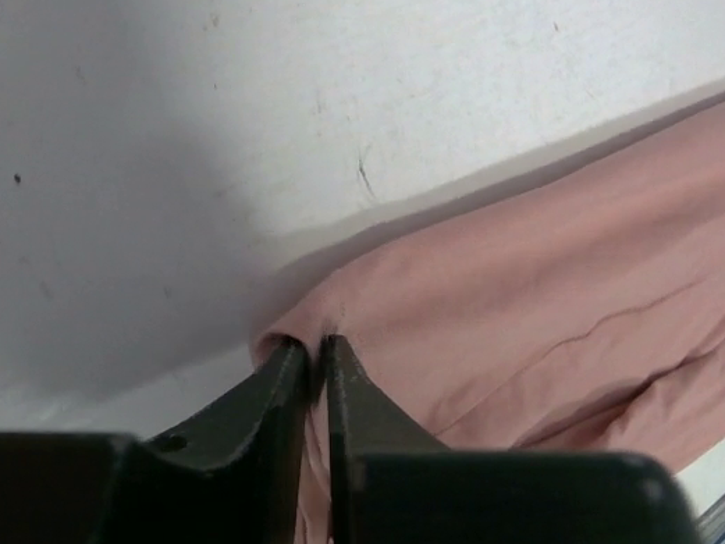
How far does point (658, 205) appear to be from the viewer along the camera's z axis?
0.742 feet

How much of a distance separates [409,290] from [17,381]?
110 mm

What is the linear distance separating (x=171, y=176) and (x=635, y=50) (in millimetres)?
169

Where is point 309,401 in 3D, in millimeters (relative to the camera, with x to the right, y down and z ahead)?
(-16, 38, 160)

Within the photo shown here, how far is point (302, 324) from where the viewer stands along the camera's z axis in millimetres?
157

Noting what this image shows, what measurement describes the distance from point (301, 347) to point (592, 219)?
125 mm

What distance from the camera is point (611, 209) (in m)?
0.211

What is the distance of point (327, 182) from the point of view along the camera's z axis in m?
0.150

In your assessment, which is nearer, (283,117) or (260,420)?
(260,420)

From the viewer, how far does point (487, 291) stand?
7.66 inches

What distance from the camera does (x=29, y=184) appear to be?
0.111 meters

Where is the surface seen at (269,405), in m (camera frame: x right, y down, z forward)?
(-0.018, 0.026, 0.106)

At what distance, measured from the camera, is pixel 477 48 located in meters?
0.161

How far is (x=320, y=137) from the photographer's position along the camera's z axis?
0.144 meters

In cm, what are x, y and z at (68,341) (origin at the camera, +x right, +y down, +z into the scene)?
(-7.1, 1.7, 12.7)

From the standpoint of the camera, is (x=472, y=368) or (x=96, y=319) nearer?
(x=96, y=319)

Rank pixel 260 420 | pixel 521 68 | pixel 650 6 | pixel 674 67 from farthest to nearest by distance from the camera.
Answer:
pixel 674 67
pixel 650 6
pixel 521 68
pixel 260 420

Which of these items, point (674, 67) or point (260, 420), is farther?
point (674, 67)

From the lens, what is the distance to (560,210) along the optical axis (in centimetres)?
19.6

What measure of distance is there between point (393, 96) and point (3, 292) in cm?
10.8

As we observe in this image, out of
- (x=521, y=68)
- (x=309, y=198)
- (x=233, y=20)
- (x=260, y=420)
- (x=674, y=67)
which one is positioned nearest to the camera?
(x=260, y=420)

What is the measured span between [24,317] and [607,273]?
0.206m

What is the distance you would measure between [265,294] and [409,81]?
2.83 inches
